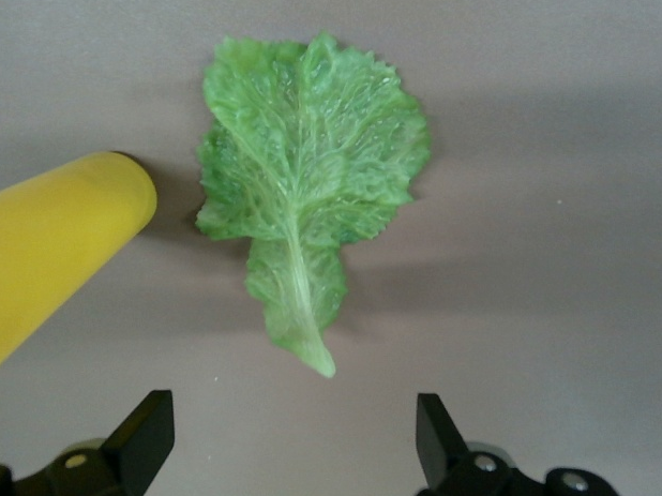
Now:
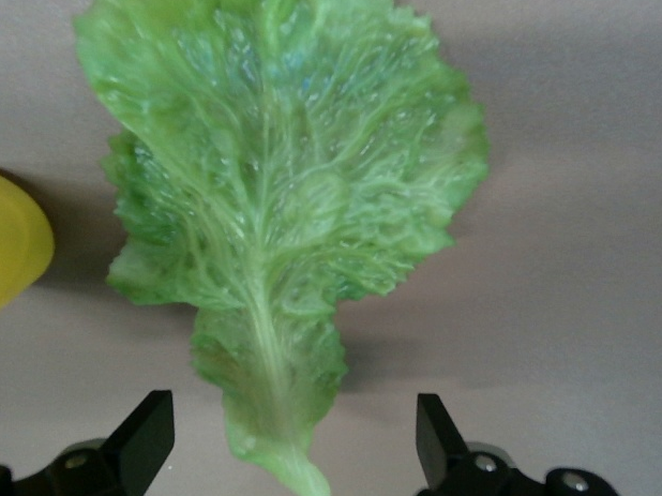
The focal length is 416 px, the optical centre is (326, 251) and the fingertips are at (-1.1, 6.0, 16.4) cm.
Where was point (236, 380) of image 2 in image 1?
[275, 290]
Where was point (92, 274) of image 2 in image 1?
[178, 226]
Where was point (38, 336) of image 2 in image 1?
[134, 273]
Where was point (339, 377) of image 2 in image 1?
[341, 294]
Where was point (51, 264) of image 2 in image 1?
[152, 219]
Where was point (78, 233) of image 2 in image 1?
[173, 197]
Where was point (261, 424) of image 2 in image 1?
[291, 318]
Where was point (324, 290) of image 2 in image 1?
[332, 234]
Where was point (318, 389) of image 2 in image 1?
[328, 300]
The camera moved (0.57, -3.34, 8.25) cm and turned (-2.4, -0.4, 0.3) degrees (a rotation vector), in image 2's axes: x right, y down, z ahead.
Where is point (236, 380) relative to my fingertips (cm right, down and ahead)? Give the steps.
Same point in image 1: (275, 290)
Lens distortion: small
With the camera's turn undone = (275, 290) rotated by (2.4, 0.4, -0.3) degrees = (278, 273)
Parallax in y = 273 - 380 = -107 px
Pixels from centre = 273 - 251 = 22 px
Depth = (focal length * move down - pixels from centre * move ahead) / parallax = (416 * (-3.34) - 22 * 8.25) / (-107) = (-1389.44 - 181.5) / (-107) = -1570.94 / (-107) = 14.7 cm
Right of the camera = (x - centre x) * depth / focal length = (236 - 326) * 14.7 / 416 = -3.2 cm
Down from the camera = (y - centre y) * depth / focal length = (380 - 251) * 14.7 / 416 = 4.6 cm
From the fingertips = (right, down, depth) - fingertips = (-3.2, 4.6, 14.7) - (-1.1, 6.0, 16.4) = (-2.1, -1.4, -1.7) cm
If I closed now, would that point be between the fingertips? maybe
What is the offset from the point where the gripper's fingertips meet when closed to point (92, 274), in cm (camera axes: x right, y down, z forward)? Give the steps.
Same point in image 1: (178, 226)
Lens distortion: small
With the camera's turn undone = (178, 226) rotated by (2.4, 0.4, -0.3) degrees = (181, 209)
Parallax in x = 181 - 92 = 89 px
Pixels from centre = 181 - 326 = -145 px
Depth = (focal length * move right - pixels from centre * move ahead) / parallax = (416 * 0.57 - (-145) * 8.25) / 89 = (237.12 - (-1196.25)) / 89 = 1433.37 / 89 = 16.1 cm
Right of the camera = (x - centre x) * depth / focal length = (92 - 326) * 16.1 / 416 = -9.1 cm
Down from the camera = (y - centre y) * depth / focal length = (274 - 251) * 16.1 / 416 = 0.9 cm
From the fingertips = (right, down, depth) - fingertips = (-9.1, 0.9, 16.1) - (-1.1, 6.0, 16.4) = (-8.0, -5.1, -0.3) cm
If I closed now, would that point be between the fingertips? no
